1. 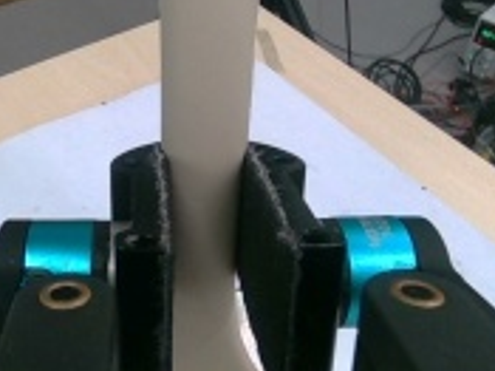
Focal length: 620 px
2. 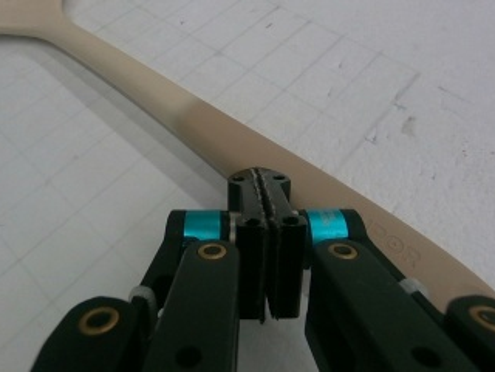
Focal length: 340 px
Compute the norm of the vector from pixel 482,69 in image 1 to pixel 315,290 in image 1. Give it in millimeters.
1626
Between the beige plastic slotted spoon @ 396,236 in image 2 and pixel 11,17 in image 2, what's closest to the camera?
beige plastic slotted spoon @ 396,236 in image 2
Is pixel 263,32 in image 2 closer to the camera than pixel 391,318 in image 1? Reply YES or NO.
NO
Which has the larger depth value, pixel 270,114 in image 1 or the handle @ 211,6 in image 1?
pixel 270,114 in image 1
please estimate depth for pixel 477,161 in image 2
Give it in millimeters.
130
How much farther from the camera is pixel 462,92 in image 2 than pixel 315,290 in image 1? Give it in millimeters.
69
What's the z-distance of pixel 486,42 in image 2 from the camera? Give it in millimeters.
166
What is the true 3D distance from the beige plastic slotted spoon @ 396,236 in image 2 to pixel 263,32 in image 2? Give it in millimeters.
119
